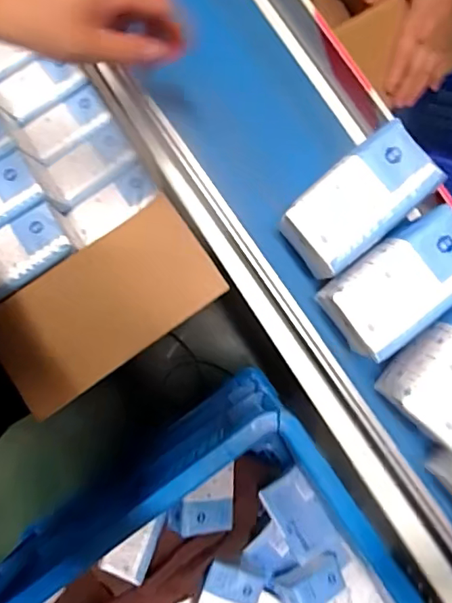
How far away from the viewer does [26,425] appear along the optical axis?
1.229 m

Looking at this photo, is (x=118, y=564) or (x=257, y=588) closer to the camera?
(x=118, y=564)

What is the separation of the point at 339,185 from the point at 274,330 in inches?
6.23

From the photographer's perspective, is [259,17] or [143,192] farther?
[143,192]

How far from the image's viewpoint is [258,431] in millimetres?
507

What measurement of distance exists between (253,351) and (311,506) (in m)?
0.495

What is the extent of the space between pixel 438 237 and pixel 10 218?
0.422 metres

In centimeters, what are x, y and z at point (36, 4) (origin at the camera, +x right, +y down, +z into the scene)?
(-12.1, -19.0, 31.1)

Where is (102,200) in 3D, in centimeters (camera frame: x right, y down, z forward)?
(-15.1, -12.8, 63.0)

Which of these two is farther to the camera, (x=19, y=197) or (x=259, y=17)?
(x=19, y=197)

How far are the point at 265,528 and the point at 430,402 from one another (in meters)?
0.592

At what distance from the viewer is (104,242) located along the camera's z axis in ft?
1.818

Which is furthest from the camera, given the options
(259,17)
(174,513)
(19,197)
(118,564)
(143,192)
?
(174,513)

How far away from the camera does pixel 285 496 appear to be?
2.795 ft

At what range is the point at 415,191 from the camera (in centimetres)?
39.9

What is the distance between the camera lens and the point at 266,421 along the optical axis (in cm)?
50.7

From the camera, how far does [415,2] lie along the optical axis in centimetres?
53.5

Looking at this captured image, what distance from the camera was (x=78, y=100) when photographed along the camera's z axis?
0.626 meters

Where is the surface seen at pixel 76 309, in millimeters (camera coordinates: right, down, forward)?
(-156, 4, 550)

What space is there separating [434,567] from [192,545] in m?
0.449

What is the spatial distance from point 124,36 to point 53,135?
0.325 metres

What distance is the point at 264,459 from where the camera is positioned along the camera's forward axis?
0.983m

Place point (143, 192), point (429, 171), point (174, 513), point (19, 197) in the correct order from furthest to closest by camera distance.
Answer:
point (174, 513) → point (143, 192) → point (19, 197) → point (429, 171)
